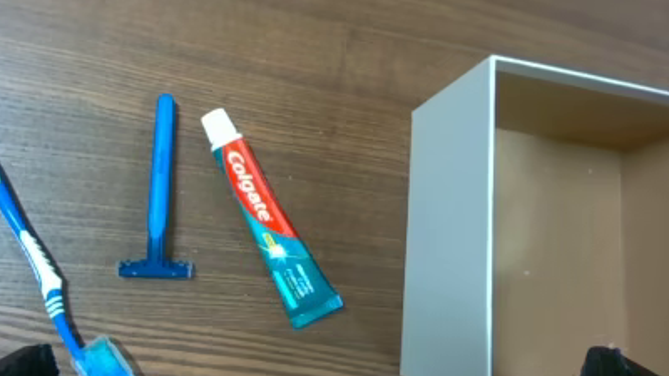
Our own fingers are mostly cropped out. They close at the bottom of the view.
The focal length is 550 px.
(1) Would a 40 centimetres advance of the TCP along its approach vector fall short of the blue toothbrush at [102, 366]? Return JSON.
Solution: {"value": false}
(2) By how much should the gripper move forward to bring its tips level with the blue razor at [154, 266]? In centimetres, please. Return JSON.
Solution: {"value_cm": 19.3}
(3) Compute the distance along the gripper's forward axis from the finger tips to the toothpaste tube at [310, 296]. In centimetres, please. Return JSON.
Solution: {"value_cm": 20.1}
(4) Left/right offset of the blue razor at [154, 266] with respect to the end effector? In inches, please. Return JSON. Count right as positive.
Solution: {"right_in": -3.8}
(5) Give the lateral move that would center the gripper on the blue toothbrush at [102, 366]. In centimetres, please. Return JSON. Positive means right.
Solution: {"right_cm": -12.0}
